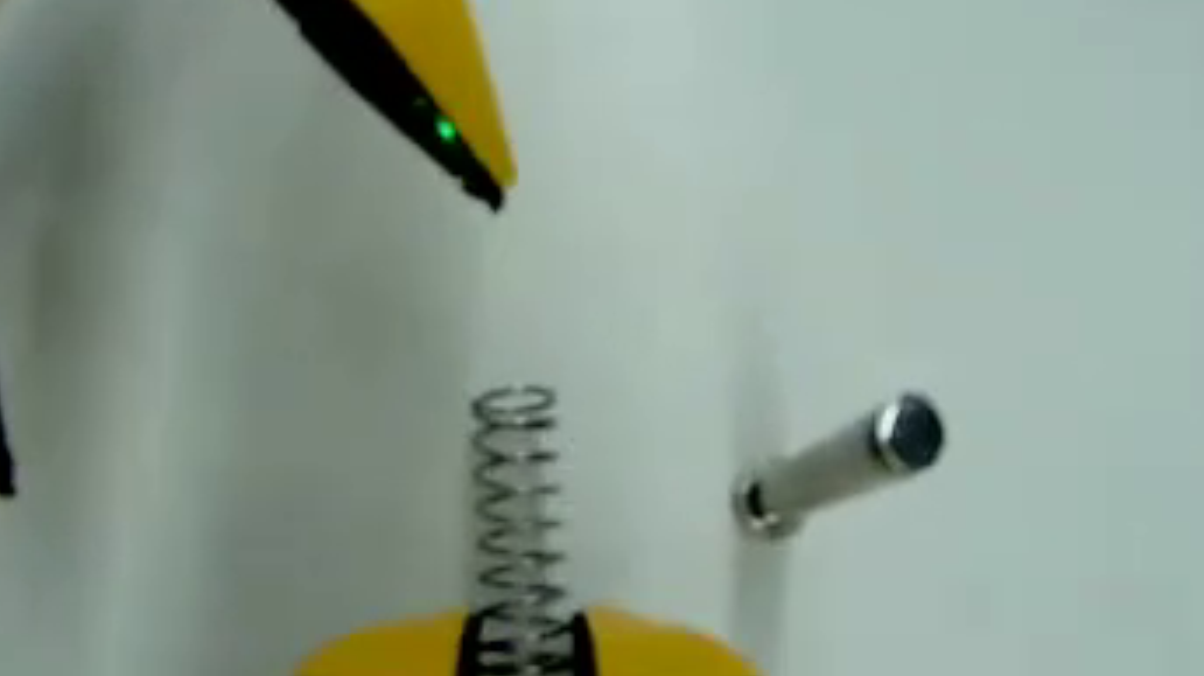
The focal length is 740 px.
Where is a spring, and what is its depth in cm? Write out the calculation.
Location: (512, 418)
Opposite edges: (476, 533), (560, 528)
Size in the image = √((560 − 476)² + (533 − 528)²) = 84 px
Physical size ≈ 1.6 cm
Depth = focal length × physical size / size in the image = 740 × 1.6 / 84 = 14.1 cm
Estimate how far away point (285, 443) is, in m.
0.139
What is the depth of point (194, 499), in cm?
13.3
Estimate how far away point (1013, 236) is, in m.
0.171
